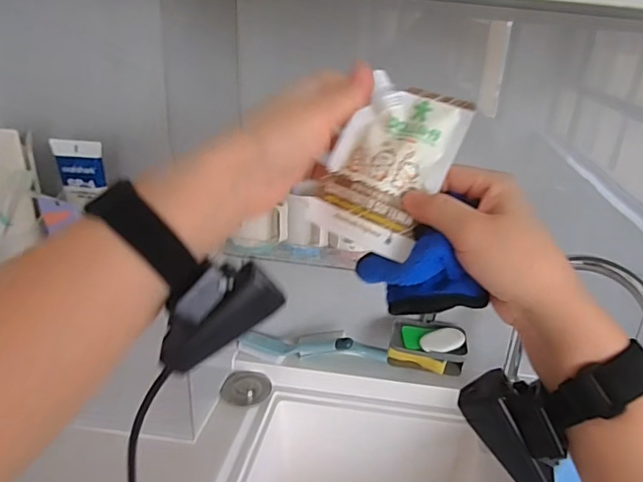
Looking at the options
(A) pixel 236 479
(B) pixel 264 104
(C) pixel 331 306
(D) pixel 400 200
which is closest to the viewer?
(B) pixel 264 104

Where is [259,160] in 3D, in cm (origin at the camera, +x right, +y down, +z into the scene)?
(-3.4, -4.7, 28.0)

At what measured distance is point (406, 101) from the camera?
0.329 metres

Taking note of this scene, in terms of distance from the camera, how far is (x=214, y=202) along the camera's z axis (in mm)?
270

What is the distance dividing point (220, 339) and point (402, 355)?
2.074ft

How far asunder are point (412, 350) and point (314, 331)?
0.220 m

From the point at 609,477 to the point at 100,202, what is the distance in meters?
0.307

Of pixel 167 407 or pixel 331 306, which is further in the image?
pixel 331 306

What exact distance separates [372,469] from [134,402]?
46.8cm

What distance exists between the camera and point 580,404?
25.1cm

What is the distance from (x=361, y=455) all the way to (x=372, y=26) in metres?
0.807

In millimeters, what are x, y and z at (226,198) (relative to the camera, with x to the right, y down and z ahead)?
(-51, -24, 275)

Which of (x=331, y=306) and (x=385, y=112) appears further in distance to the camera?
(x=331, y=306)

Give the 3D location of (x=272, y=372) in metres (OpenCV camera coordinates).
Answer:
(-0.092, 0.258, 0.984)

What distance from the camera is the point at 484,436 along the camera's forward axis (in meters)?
0.280

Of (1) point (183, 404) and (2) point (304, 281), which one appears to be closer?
(1) point (183, 404)

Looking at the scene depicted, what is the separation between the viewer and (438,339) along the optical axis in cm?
83.5

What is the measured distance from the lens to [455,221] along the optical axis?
0.923ft

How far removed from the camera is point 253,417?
0.884 meters

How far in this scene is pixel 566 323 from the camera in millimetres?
252

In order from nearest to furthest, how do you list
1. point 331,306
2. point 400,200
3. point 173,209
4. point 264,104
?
point 173,209
point 264,104
point 400,200
point 331,306

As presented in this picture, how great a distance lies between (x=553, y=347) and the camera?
25.9 centimetres

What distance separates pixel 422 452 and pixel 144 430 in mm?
521
